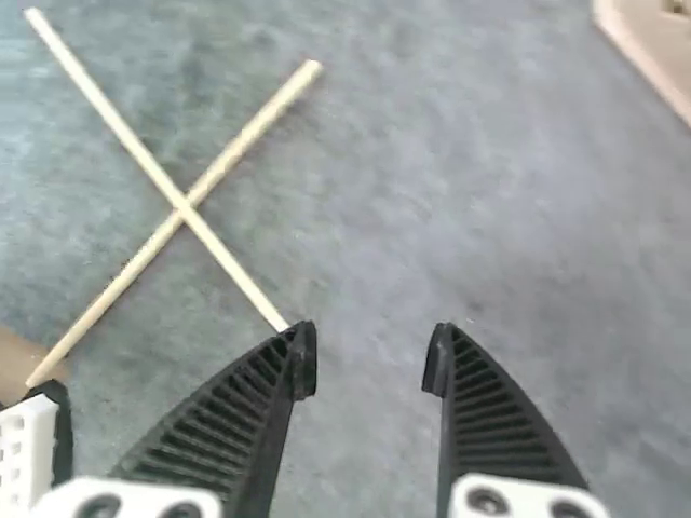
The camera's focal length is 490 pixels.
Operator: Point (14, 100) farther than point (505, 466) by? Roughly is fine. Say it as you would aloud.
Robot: fourteen centimetres
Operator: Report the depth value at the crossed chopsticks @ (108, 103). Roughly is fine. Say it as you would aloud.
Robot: twenty-two centimetres
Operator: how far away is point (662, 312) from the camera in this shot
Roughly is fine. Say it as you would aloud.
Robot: twenty-one centimetres
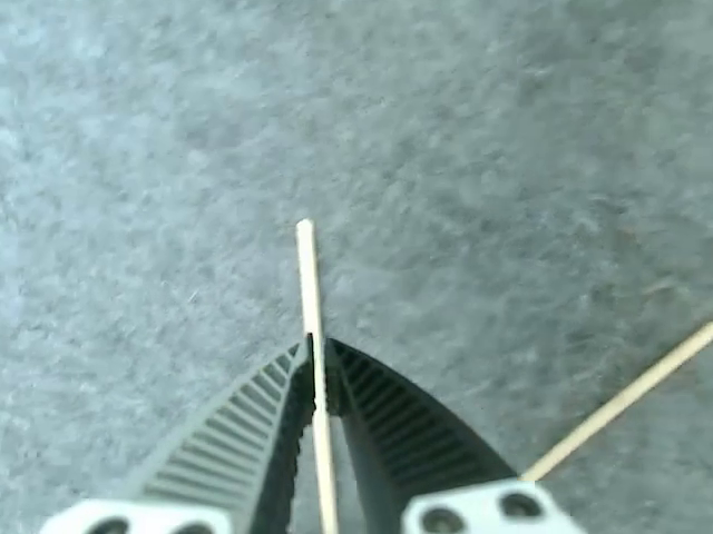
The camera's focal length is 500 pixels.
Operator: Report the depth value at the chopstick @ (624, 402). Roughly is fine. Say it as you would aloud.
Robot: twenty-one centimetres
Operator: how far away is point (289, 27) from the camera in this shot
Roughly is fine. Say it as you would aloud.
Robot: seventeen centimetres
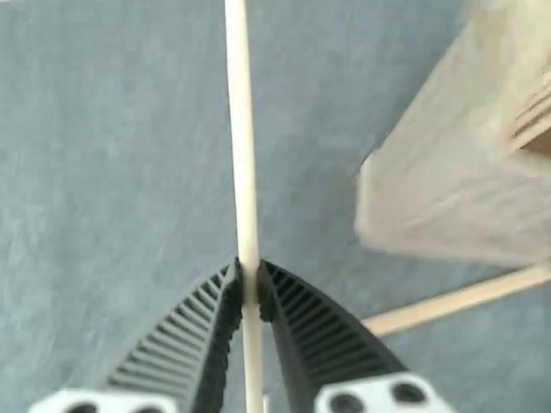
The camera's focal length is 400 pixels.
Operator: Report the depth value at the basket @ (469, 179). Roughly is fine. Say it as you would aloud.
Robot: seventeen centimetres
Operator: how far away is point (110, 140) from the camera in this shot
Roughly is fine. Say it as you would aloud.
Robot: thirty centimetres
